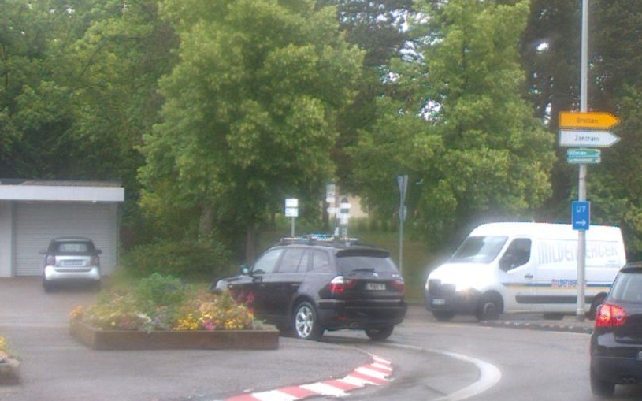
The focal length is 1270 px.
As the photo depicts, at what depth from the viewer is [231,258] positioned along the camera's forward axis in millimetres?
44398

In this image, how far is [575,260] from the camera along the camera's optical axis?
104 ft

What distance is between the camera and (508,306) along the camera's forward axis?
30.6 m

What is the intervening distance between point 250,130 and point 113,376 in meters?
22.2

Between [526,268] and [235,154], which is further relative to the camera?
[235,154]

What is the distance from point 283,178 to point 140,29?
48.7ft

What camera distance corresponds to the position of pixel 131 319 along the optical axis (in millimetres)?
17429

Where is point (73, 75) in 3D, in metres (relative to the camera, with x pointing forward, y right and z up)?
(63.17, -12.01, 5.82)

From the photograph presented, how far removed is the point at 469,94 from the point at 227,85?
8.94 m

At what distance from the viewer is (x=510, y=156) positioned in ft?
132

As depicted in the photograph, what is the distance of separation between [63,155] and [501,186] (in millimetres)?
26758

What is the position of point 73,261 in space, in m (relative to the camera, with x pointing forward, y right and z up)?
(38.55, -7.37, -1.75)

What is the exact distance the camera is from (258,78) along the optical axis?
38.7 metres

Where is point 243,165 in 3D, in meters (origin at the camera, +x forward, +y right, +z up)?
(38.49, -2.33, 1.01)

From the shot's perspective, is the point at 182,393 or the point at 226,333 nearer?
the point at 182,393

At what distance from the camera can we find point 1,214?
150ft

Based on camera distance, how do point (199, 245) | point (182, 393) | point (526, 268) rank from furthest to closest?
point (199, 245) > point (526, 268) > point (182, 393)

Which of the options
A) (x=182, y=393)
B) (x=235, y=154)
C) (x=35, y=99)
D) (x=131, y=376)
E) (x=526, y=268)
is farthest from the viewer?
(x=35, y=99)

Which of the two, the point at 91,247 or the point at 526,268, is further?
the point at 91,247

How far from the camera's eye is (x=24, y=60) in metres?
66.6

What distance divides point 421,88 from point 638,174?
864 centimetres

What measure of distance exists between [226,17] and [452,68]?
25.0 feet

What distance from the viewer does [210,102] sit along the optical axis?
35.9 metres
